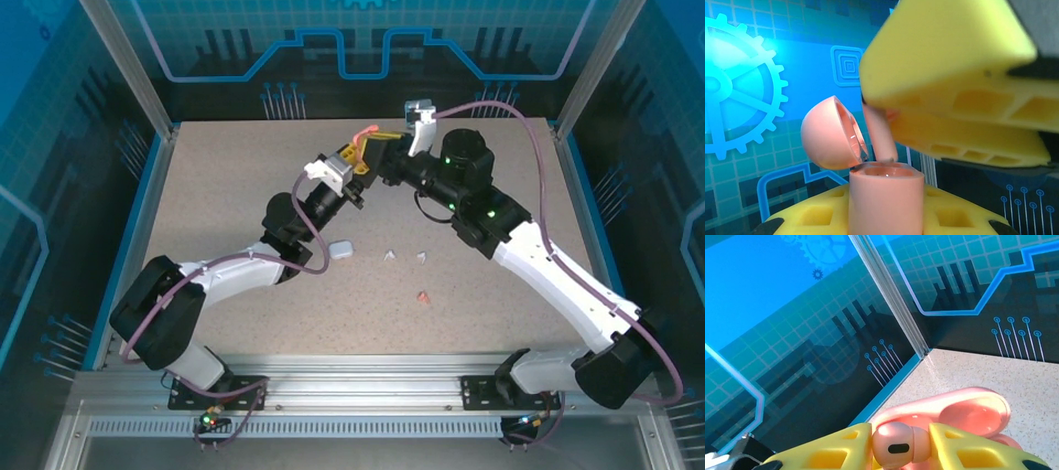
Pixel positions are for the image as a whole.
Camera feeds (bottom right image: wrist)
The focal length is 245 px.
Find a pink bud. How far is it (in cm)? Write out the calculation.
Position in the image: (894, 442)
Edge pixels: (877, 460), (925, 430)
Span in pixels = sqrt((925 - 877)**2 + (460 - 430)**2) = 57 px
Real span ~ 2.0 cm
Depth = focal length * real span / span in pixels = 245 * 2.0 / 57 = 8.6 cm
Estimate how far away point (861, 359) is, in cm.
80.5
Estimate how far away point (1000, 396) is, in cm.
10.0
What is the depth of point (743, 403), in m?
0.607
